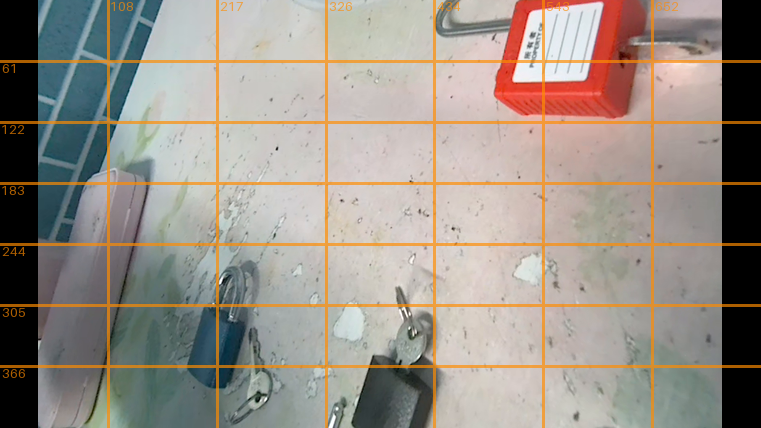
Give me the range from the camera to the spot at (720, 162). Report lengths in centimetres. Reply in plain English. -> The spot at (720, 162) sits about 13.6 centimetres away.
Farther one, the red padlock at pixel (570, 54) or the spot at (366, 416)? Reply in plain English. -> I think the spot at (366, 416).
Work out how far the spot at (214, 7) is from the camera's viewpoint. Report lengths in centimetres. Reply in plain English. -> It's roughly 47.3 centimetres from the lens.
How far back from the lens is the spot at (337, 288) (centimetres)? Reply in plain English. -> 25.7 centimetres or so.
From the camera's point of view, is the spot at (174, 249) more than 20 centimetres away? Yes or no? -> Yes.
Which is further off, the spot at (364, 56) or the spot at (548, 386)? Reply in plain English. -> The spot at (364, 56) is further.
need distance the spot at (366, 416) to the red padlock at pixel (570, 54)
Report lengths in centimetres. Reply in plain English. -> Close to 15.4 centimetres.
